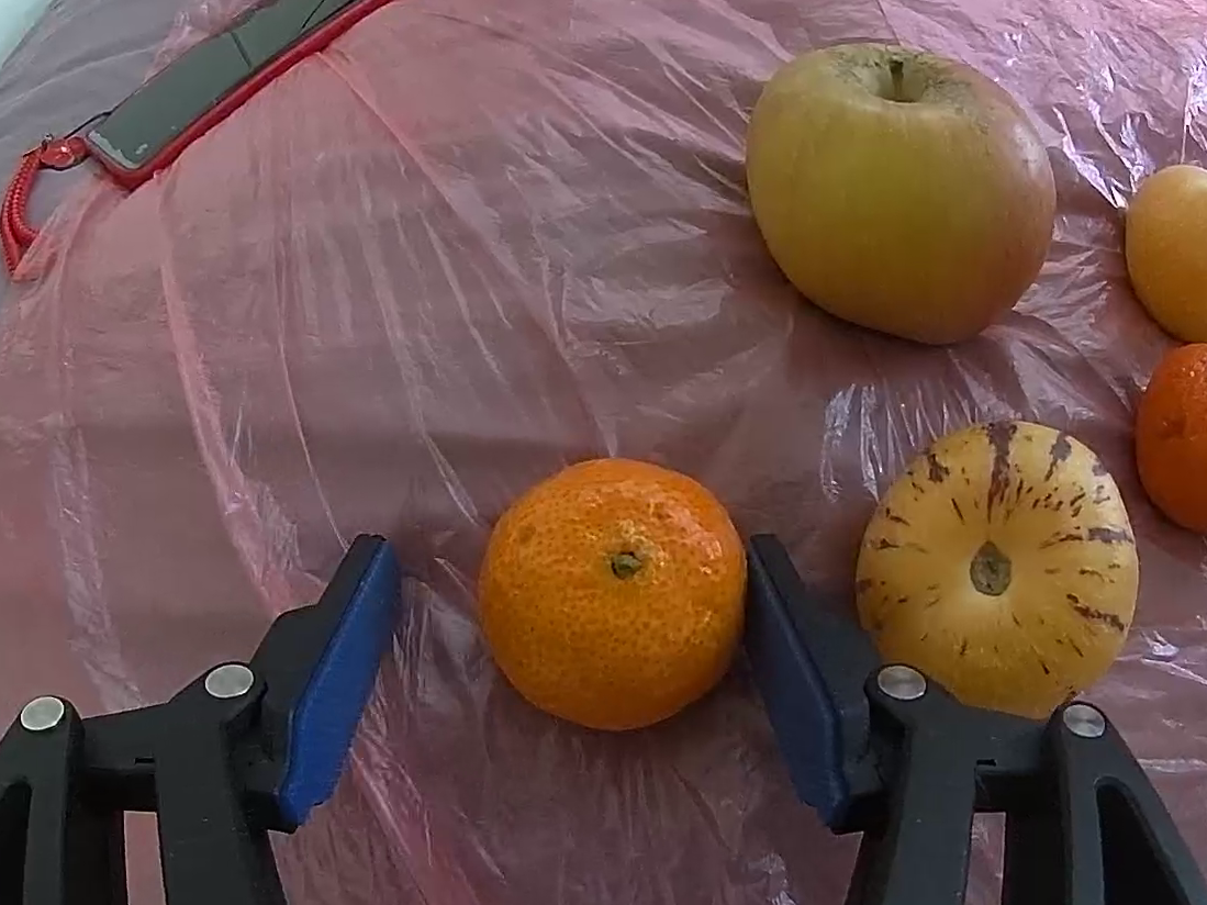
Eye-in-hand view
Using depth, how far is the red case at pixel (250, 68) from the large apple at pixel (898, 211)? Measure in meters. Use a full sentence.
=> Between the red case at pixel (250, 68) and the large apple at pixel (898, 211), the distance is 0.239 meters.
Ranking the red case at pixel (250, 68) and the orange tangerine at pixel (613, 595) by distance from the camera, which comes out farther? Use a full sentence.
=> Of the red case at pixel (250, 68) and the orange tangerine at pixel (613, 595), the more remote from the camera is the red case.
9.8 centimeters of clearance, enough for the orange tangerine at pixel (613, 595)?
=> Yes
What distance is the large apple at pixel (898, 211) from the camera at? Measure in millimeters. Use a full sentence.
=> The camera sees the large apple at pixel (898, 211) at a depth of 112 millimeters.
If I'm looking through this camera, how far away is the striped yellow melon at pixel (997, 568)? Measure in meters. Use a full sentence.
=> The range from the camera to the striped yellow melon at pixel (997, 568) is 0.086 meters.
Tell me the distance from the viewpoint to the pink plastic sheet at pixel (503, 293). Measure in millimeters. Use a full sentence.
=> The pink plastic sheet at pixel (503, 293) has a depth from the camera of 142 millimeters.
